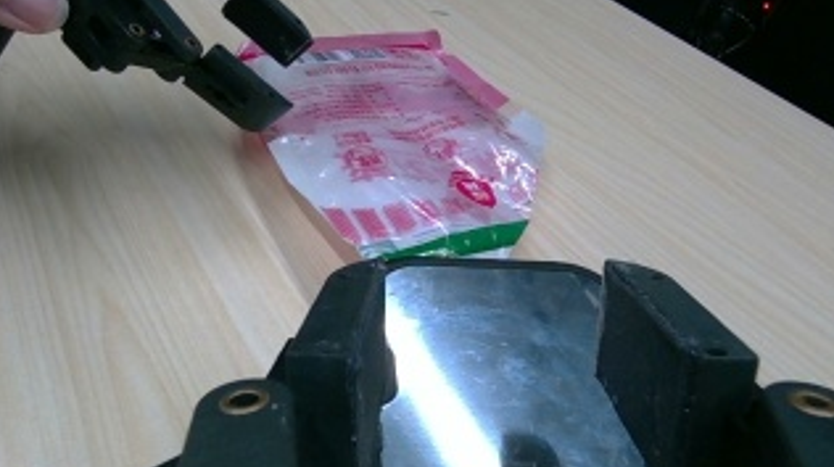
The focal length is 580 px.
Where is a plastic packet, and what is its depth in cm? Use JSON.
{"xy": [405, 146], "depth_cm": 29.1}
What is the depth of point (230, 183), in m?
0.288
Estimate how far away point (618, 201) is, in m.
0.337
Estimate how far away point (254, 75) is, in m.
0.243
